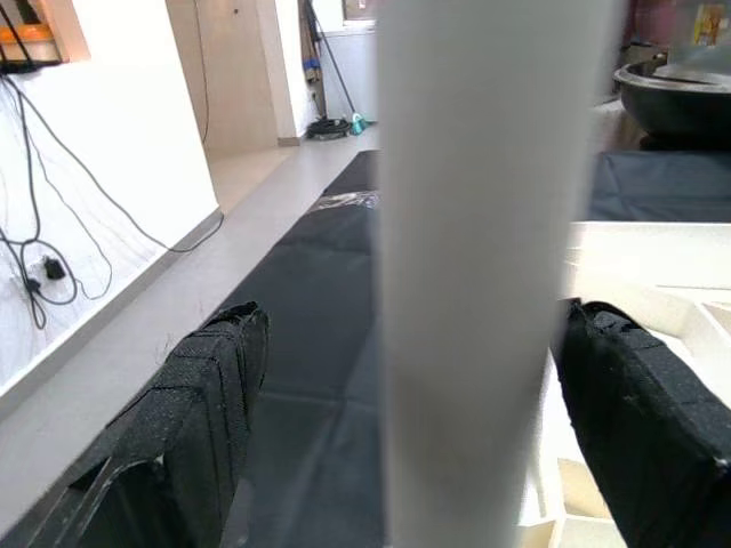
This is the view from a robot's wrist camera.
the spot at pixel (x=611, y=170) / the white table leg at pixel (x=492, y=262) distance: 57.5 cm
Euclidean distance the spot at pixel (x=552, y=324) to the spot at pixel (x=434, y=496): 4.6 cm
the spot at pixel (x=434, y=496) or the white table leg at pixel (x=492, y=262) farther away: the spot at pixel (x=434, y=496)
